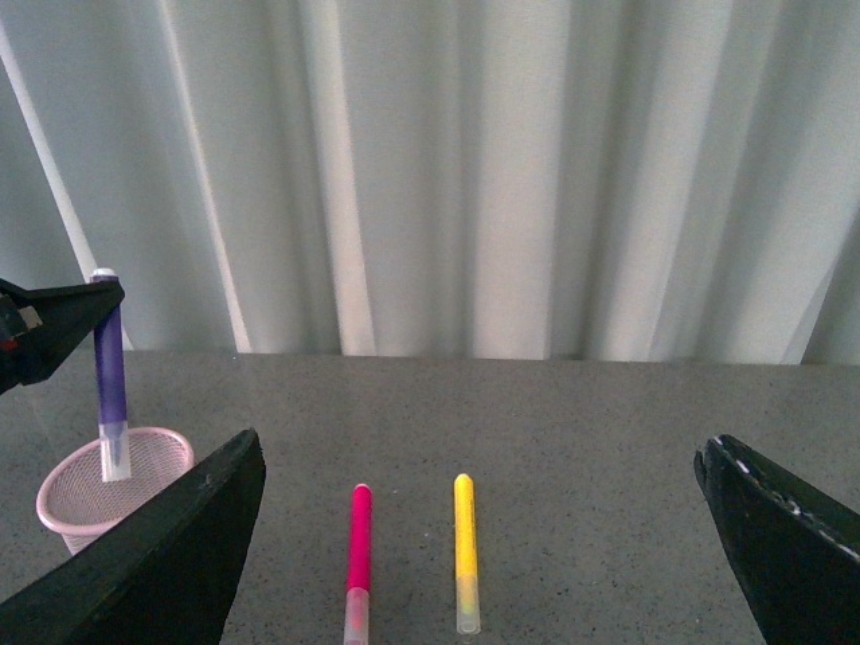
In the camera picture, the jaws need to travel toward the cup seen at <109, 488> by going down.
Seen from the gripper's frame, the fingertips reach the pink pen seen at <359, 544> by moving 6 cm left, 28 cm down and 19 cm forward.
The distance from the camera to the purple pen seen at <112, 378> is 33 cm.
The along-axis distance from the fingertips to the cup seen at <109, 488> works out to 18 cm.
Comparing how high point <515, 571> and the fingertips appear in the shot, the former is lower.
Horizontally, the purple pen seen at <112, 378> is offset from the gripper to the left.
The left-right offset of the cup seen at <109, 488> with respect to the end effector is 23 cm left.
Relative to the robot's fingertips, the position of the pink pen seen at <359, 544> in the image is lower.
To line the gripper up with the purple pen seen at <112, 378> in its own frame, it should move 21 cm left and 12 cm down.
